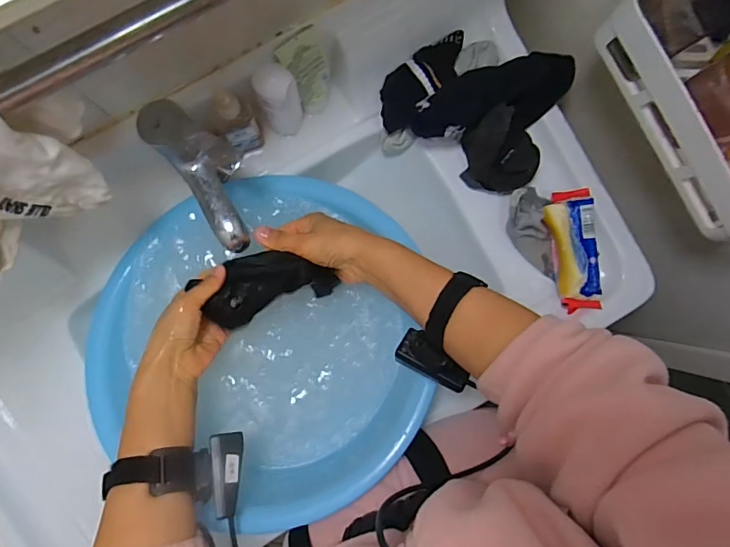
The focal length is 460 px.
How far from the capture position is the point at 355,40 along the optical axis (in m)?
0.53

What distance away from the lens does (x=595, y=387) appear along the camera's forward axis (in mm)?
278

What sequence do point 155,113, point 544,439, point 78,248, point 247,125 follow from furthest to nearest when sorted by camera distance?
point 78,248 → point 247,125 → point 155,113 → point 544,439

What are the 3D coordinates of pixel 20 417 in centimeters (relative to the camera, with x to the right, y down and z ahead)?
(-39.1, 16.3, 52.3)

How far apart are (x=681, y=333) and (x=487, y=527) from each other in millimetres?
647

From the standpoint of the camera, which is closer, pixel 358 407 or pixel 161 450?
pixel 161 450

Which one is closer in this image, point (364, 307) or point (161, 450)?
point (161, 450)

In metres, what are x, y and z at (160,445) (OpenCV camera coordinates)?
(-0.170, 0.144, 0.385)

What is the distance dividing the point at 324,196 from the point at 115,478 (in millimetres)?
343

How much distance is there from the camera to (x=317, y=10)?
49.6cm

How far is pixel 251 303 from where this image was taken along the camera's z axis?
47.2 cm

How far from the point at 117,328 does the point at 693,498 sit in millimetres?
521

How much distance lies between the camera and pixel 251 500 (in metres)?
0.51

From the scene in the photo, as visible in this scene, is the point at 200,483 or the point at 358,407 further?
the point at 358,407

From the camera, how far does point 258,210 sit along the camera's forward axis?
550mm

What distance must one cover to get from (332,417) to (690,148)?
45.0 centimetres

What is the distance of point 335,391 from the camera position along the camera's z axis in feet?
1.81

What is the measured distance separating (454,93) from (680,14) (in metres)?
0.21

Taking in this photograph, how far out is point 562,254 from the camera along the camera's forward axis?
563 mm

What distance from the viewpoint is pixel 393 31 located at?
53.7 cm

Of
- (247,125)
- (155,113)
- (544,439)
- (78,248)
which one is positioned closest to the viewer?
(544,439)

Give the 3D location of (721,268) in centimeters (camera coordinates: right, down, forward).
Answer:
(46.6, -0.6, 60.2)

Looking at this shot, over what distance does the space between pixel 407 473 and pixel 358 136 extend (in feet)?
1.28
